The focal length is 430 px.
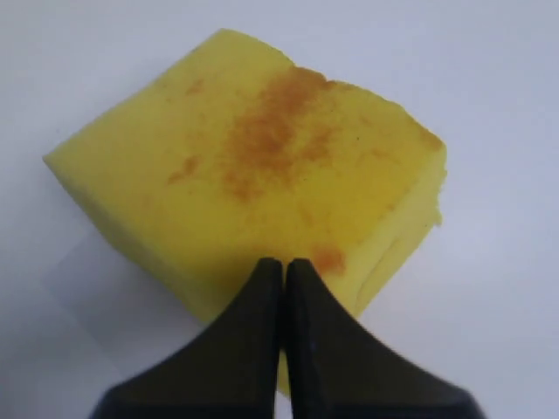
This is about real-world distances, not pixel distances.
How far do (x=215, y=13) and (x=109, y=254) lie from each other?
0.173 meters

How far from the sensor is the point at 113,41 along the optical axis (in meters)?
0.283

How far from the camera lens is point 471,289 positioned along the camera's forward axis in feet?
0.649

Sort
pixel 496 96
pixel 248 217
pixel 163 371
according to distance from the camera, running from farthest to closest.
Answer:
pixel 496 96 > pixel 248 217 > pixel 163 371

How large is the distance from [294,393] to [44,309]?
16.1cm

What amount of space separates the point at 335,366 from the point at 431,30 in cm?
25.7

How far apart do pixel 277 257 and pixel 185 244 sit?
3.0 cm

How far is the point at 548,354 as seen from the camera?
0.604 feet

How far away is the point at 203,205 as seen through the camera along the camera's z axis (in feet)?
0.485

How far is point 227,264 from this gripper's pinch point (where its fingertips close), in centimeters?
2.7

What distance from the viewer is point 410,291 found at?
19.9 cm

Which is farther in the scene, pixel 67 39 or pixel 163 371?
pixel 67 39

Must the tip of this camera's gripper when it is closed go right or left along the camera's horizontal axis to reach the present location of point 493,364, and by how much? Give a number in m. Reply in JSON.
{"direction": "right", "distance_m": 0.089}

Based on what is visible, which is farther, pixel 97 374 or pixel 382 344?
pixel 97 374

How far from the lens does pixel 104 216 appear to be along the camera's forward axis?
0.157 metres

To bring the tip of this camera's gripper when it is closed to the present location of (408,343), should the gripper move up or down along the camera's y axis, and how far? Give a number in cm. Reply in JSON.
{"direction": "down", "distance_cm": 3.2}

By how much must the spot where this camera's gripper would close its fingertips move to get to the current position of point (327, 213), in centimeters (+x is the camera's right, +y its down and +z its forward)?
(1.5, -2.7, 2.4)

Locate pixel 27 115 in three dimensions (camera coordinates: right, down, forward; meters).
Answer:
(-0.149, -0.046, 0.258)

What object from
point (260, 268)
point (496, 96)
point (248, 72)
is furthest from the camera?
point (496, 96)

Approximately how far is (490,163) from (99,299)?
20.7cm

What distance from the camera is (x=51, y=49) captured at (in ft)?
0.928

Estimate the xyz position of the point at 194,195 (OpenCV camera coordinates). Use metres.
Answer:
(-0.029, 0.001, 0.150)

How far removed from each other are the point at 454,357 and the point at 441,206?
71 mm

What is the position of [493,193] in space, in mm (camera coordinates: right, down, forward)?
(108, 0, 218)

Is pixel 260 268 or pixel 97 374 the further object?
pixel 97 374

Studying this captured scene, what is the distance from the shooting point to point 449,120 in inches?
9.43

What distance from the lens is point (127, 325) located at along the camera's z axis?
7.82 inches
